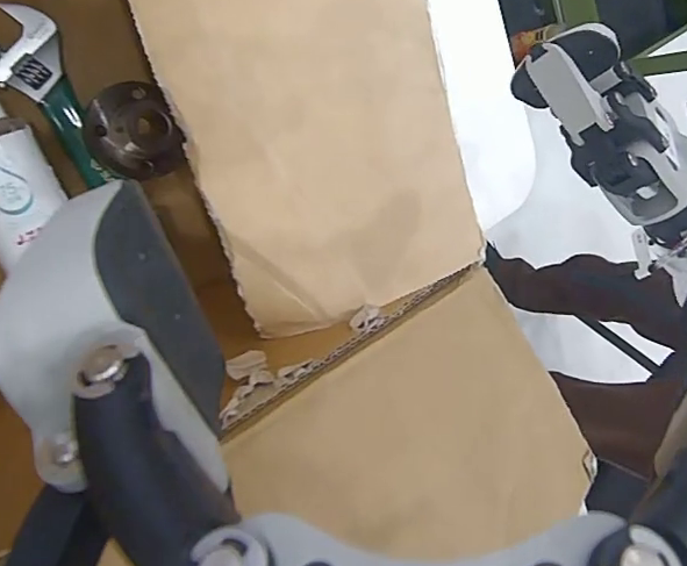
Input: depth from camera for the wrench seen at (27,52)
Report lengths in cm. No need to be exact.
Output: 30 cm
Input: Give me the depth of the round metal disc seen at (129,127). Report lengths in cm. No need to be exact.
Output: 32 cm
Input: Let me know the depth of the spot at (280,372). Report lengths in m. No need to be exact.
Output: 0.24 m
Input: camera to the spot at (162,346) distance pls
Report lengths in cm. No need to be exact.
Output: 10 cm
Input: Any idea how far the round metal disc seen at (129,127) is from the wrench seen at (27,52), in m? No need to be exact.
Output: 0.06 m
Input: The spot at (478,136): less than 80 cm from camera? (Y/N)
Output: Y
